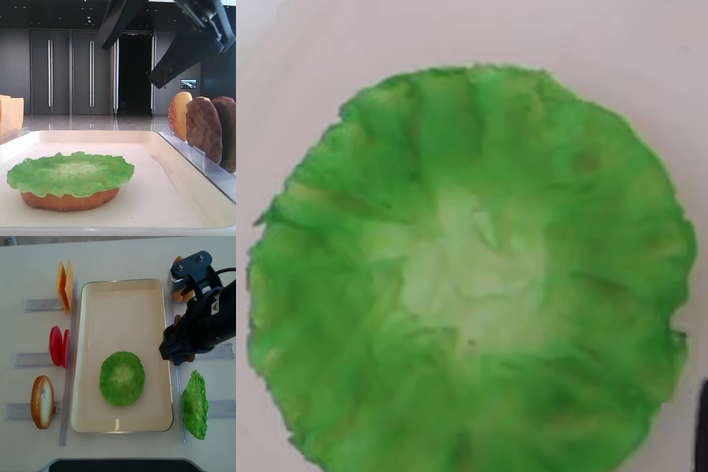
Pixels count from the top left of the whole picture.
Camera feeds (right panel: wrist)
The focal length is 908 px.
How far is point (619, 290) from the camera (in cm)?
21.5
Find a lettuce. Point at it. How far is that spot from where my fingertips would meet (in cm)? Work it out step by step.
Where the fingertips would meet: pixel (424, 441), depth ≈ 12.2 cm
Lettuce: pixel (474, 293), depth ≈ 23.4 cm
Forward = object depth - fingertip depth = 23.4 - 12.2 = 11.2 cm
Right of the fingertips ≈ 1.2 cm
Down from the fingertips ≈ -1.5 cm
Total distance = √(forward² + right² + down²) = √(11.2² + 1.2² + (-1.5)²) = 11.4 cm
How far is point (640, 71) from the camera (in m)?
0.243
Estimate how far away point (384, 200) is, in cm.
24.6
